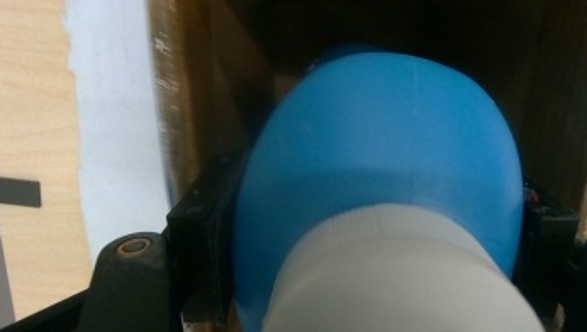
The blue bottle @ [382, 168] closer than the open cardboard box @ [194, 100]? yes
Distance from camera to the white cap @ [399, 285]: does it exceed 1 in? yes
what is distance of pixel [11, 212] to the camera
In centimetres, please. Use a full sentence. Pixel [11, 212] is at a depth of 30.4 cm.
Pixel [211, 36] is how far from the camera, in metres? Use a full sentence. From where the picture was taken, pixel [211, 36] is about 0.102 m away.
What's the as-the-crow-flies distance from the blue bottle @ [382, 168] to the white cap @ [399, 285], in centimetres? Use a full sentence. In the real scene, the blue bottle @ [382, 168] and the white cap @ [399, 285] are separated by 2.6 cm, point to point.
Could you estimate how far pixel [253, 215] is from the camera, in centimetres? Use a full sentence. The distance from the camera to pixel [253, 215] is 7.6 cm.
